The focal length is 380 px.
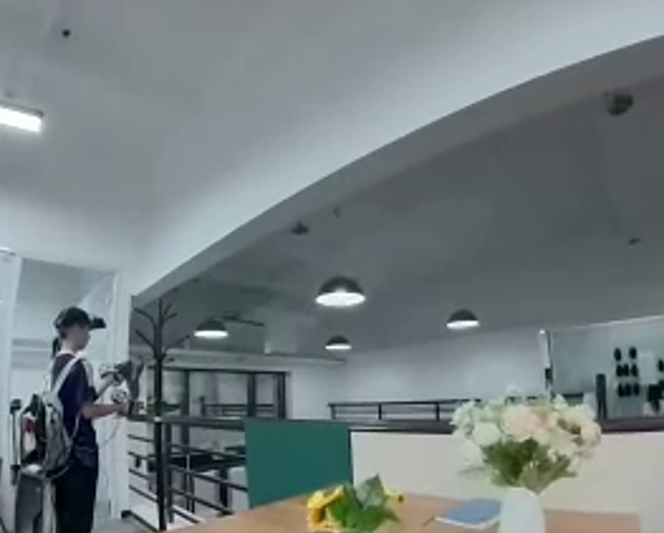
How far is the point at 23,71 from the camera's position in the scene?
2556 millimetres

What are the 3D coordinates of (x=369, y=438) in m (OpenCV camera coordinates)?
(0.139, 0.614, 1.265)

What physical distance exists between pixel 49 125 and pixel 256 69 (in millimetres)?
2072

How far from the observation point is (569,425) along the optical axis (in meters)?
0.450

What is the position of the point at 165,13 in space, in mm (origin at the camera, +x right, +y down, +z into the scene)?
(-1199, -1906, 2537)

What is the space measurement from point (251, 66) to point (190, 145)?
0.905 metres

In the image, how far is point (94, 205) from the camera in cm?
344.3

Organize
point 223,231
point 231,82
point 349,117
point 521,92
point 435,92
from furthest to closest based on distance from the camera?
point 231,82, point 223,231, point 349,117, point 435,92, point 521,92

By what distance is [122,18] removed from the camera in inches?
98.06

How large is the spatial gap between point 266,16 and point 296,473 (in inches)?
118.30

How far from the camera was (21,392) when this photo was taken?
2879 mm

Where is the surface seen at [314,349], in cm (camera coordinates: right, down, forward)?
(-28.6, 133.0, 599.1)

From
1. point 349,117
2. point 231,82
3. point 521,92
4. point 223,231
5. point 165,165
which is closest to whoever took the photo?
point 521,92

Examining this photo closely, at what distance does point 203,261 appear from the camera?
9.165ft

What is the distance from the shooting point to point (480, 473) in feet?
1.509

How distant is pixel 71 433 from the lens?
1522mm

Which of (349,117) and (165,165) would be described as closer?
(349,117)

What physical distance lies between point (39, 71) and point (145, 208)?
5.328 ft

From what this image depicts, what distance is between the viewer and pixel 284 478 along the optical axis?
1511 millimetres

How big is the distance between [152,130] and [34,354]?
246.8cm

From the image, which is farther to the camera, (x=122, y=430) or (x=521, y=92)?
(x=122, y=430)

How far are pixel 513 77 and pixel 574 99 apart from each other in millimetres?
250

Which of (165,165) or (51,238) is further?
(165,165)
